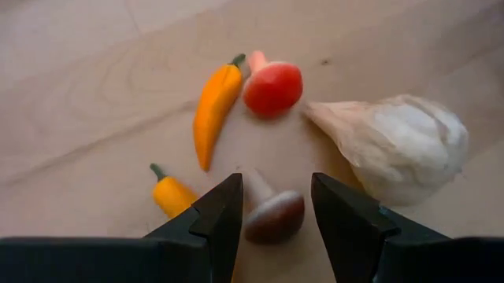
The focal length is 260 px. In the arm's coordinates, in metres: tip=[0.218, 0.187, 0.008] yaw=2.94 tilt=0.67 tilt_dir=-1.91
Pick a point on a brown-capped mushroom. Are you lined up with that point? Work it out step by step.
Brown-capped mushroom: at (271, 214)
Going straight down, the gripper lands at: (275, 189)
Error right in the picture ≈ -0.003 m
Error up in the picture ≈ -0.011 m
Picture right, in the arm's axes = (cos(yaw), sin(yaw)) = (cos(2.94), sin(2.94)) = (-0.980, 0.200)
Picture up, in the arm's axes = (-sin(yaw), cos(yaw)) = (-0.200, -0.980)
Move = error right × picture right + error up × picture up = -0.003 × (-0.980, 0.200) + (-0.011) × (-0.200, -0.980) = (0.005, 0.010) m
Target = tip + move = (0.218, 0.187) + (0.005, 0.010) = (0.223, 0.197) m
Length of the move = √(0.005² + 0.010²) = 0.011 m
Lined up (within 0.02 m)? 0.011 < 0.02, so yes
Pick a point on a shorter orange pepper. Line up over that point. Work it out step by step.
Shorter orange pepper: at (171, 193)
Going straight down, the gripper lands at: (275, 189)
Error right in the picture ≈ -0.045 m
Error up in the picture ≈ -0.003 m
Picture right, in the arm's axes = (cos(yaw), sin(yaw)) = (cos(2.94), sin(2.94)) = (-0.980, 0.200)
Picture up, in the arm's axes = (-sin(yaw), cos(yaw)) = (-0.200, -0.980)
Move = error right × picture right + error up × picture up = -0.045 × (-0.980, 0.200) + (-0.003) × (-0.200, -0.980) = (0.045, -0.006) m
Target = tip + move = (0.218, 0.187) + (0.045, -0.006) = (0.263, 0.181) m
Length of the move = √(0.045² + (-0.006)²) = 0.045 m
Already lined up (within 0.02 m)? 0.045 ≥ 0.02, so no
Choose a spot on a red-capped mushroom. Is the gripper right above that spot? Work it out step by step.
Red-capped mushroom: at (271, 86)
Going straight down, the gripper lands at: (275, 189)
Error right in the picture ≈ -0.004 m
Error up in the picture ≈ 0.042 m
Picture right, in the arm's axes = (cos(yaw), sin(yaw)) = (cos(2.94), sin(2.94)) = (-0.980, 0.200)
Picture up, in the arm's axes = (-sin(yaw), cos(yaw)) = (-0.200, -0.980)
Move = error right × picture right + error up × picture up = -0.004 × (-0.980, 0.200) + 0.042 × (-0.200, -0.980) = (-0.004, -0.042) m
Target = tip + move = (0.218, 0.187) + (-0.004, -0.042) = (0.214, 0.145) m
Length of the move = √((-0.004)² + (-0.042)²) = 0.042 m
Lined up (within 0.02 m)? 0.042 ≥ 0.02, so no
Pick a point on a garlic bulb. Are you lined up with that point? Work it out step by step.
Garlic bulb: at (398, 148)
Going straight down, the gripper lands at: (275, 189)
Error right in the picture ≈ 0.037 m
Error up in the picture ≈ 0.010 m
Picture right, in the arm's axes = (cos(yaw), sin(yaw)) = (cos(2.94), sin(2.94)) = (-0.980, 0.200)
Picture up, in the arm's axes = (-sin(yaw), cos(yaw)) = (-0.200, -0.980)
Move = error right × picture right + error up × picture up = 0.037 × (-0.980, 0.200) + 0.010 × (-0.200, -0.980) = (-0.038, -0.002) m
Target = tip + move = (0.218, 0.187) + (-0.038, -0.002) = (0.180, 0.185) m
Length of the move = √((-0.038)² + (-0.002)²) = 0.038 m
Lined up (within 0.02 m)? 0.038 ≥ 0.02, so no
